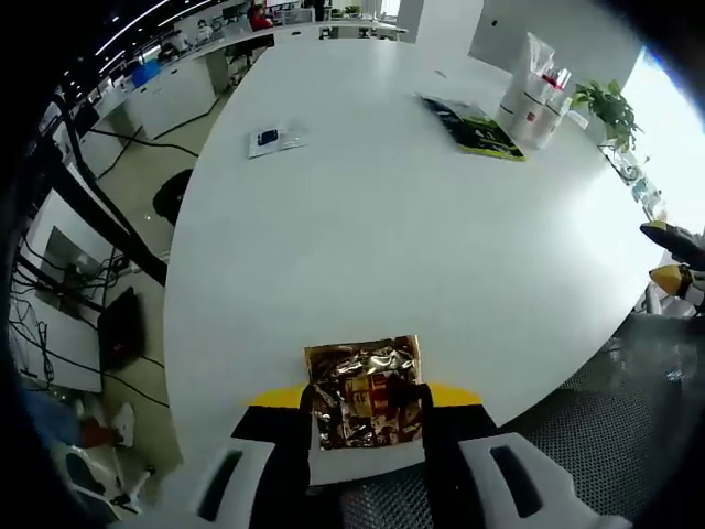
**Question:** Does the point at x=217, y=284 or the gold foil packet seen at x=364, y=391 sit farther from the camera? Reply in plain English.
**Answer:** Of the point at x=217, y=284 and the gold foil packet seen at x=364, y=391, the camera is farther from the point at x=217, y=284.

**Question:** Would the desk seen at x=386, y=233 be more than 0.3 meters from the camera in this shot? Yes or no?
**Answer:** no

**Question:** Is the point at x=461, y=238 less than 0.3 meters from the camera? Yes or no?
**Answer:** yes

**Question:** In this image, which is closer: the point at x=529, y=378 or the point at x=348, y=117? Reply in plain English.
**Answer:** Looking at the point at x=529, y=378 and the point at x=348, y=117, the camera sits closer to the point at x=529, y=378.

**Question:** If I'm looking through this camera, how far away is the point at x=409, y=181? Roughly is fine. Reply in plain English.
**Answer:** The range from the camera to the point at x=409, y=181 is 0.19 meters.

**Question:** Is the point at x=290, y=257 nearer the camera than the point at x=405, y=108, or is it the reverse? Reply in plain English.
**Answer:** Of the point at x=290, y=257 and the point at x=405, y=108, the camera is closer to the point at x=290, y=257.

